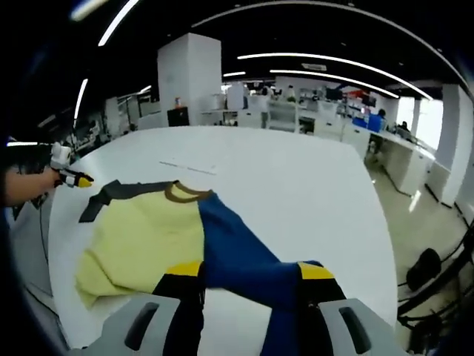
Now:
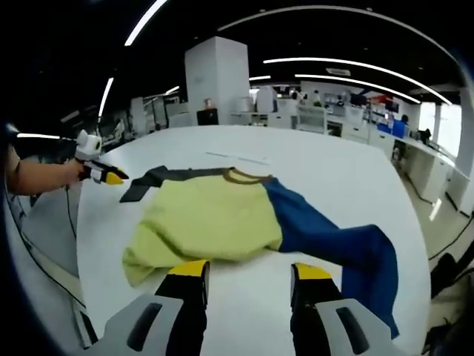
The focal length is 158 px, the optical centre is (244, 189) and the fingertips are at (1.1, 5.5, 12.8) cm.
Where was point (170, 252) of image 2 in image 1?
[107, 281]
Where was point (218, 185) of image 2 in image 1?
[157, 203]
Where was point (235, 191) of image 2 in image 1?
[172, 211]
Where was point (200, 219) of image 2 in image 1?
[132, 247]
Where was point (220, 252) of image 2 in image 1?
[144, 285]
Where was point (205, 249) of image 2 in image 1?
[133, 281]
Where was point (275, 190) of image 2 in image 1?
[208, 210]
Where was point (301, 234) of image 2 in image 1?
[223, 268]
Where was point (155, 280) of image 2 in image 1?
[102, 306]
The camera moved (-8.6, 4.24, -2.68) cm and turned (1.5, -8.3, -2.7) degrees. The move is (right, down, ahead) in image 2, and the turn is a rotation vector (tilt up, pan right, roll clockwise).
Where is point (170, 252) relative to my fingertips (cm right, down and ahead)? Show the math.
Match in image 1: (107, 281)
Lens distortion: too large to triangulate
Depth by eye ~ 18.8 cm
Right of the camera ~ -10.2 cm
Down from the camera ~ 8.7 cm
Offset = (right, down, depth) - fingertips = (-10.2, 8.7, 18.8) - (1.1, 5.5, 12.8) = (-11.3, 3.2, 6.0) cm
If I closed now, would that point be between the fingertips? no
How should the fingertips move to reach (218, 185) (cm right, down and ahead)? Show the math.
Match in image 1: (157, 203)
Lens distortion: too large to triangulate
Depth by eye ~ 36.1 cm
Right of the camera = (x - centre x) * depth / focal length = (218 - 244) * 36.1 / 158 = -5.9 cm
Down from the camera = (y - centre y) * depth / focal length = (185 - 189) * 36.1 / 158 = -0.9 cm
Offset = (right, down, depth) - fingertips = (-5.9, -0.9, 36.1) - (1.1, 5.5, 12.8) = (-7.0, -6.4, 23.3) cm
If I closed now, would that point be between the fingertips? no
